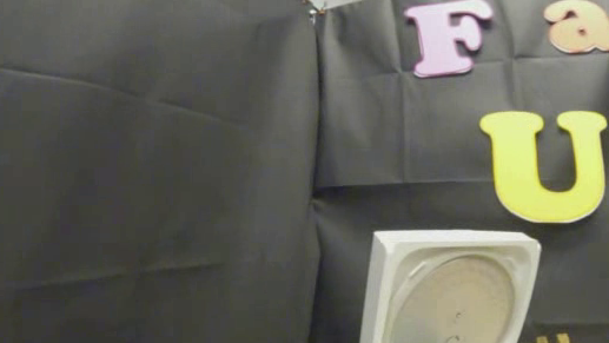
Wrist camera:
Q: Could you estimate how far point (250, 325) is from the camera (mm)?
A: 919mm.
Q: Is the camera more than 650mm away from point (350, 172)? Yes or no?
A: Yes.
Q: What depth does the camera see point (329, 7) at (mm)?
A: 1552mm.
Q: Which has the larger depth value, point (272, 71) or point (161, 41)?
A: Point (272, 71).
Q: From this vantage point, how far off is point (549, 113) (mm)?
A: 895mm.
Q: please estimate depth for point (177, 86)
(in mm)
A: 865mm.
